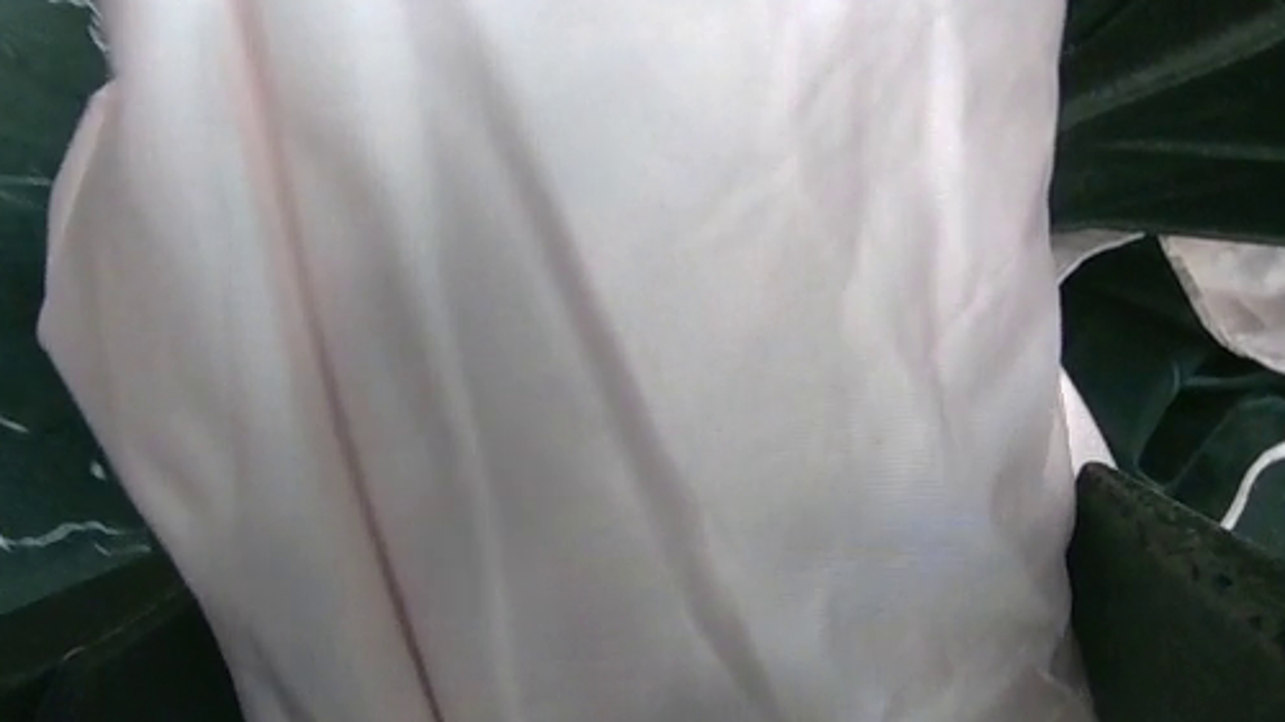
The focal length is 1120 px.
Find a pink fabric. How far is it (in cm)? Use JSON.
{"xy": [556, 299], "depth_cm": 9.1}
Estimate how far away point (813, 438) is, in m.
0.101
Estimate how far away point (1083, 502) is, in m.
0.128
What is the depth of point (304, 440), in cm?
9.0
